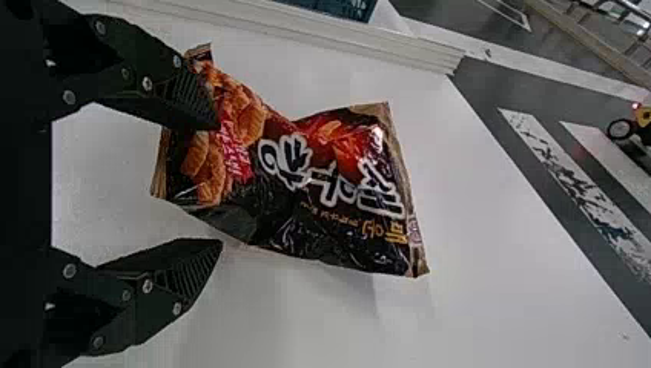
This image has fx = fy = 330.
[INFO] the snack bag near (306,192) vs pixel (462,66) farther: pixel (462,66)
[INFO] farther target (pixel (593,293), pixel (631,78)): pixel (631,78)
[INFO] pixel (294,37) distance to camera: 46.3 centimeters
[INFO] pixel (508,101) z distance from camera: 269.4 centimeters
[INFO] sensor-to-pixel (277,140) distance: 22.8 centimeters
